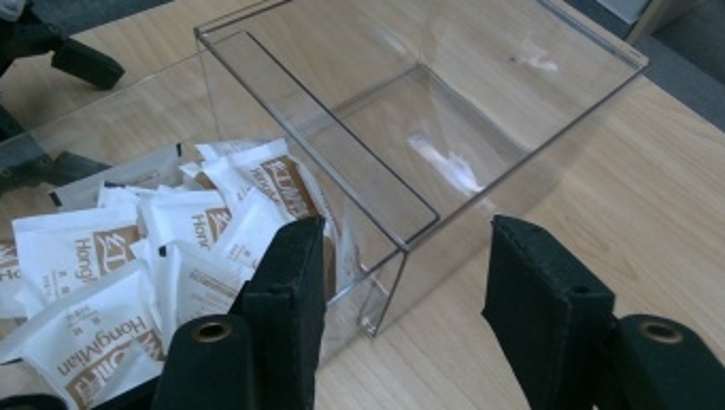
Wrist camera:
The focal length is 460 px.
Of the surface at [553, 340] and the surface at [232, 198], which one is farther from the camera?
surface at [232, 198]

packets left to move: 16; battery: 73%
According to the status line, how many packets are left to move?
16 packets

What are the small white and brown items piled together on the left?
They are small printed packets.

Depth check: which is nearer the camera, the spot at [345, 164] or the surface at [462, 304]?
spot at [345, 164]

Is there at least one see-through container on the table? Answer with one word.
Yes

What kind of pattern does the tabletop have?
The tabletop has a light wood-grain pattern.

